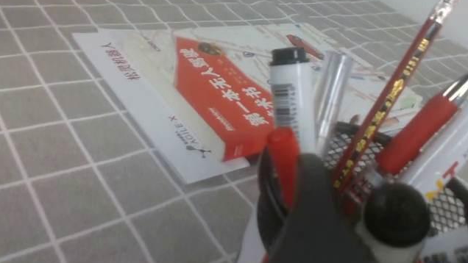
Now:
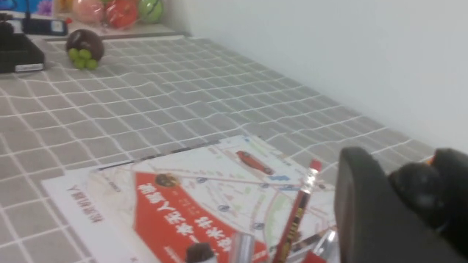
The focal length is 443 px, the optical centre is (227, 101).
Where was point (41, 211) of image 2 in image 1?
[72, 62]
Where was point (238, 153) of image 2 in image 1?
[288, 37]
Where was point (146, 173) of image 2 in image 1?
[188, 39]
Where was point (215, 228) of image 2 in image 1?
[264, 99]
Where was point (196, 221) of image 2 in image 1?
[243, 90]
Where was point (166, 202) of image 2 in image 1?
[210, 68]
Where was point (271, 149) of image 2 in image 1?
[324, 37]
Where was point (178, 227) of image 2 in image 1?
[223, 92]
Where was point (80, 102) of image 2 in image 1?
out of view
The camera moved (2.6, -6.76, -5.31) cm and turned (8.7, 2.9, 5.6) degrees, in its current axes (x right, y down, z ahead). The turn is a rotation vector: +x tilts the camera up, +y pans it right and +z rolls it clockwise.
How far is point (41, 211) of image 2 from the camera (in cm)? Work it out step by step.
Match in image 1: (72, 62)
Lens distortion: small
Corrected for the turn = (72, 62) rotated by (-8.7, -2.9, -5.6) degrees = (46, 146)
Parallax in y = 146 − 211 = -65 px
Pixels from centre = 146 − 101 = 45 px
Depth = (focal length × move down − pixels from centre × move ahead) / parallax = (443 × (-6.76) − 45 × (-5.31)) / (-65) = (-2994.68 − (-238.95)) / (-65) = -2755.73 / (-65) = 42.4 cm
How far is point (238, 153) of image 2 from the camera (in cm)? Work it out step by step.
Match in image 1: (288, 37)
Lens distortion: small
Corrected for the turn = (288, 37) rotated by (-8.7, -2.9, -5.6) degrees = (262, 100)
Parallax in y = 100 − 153 = -53 px
Pixels from centre = 100 − 101 = -1 px
Depth = (focal length × move down − pixels from centre × move ahead) / parallax = (443 × (-6.76) − (-1) × (-5.31)) / (-53) = (-2994.68 − 5.31) / (-53) = -2999.99 / (-53) = 56.6 cm
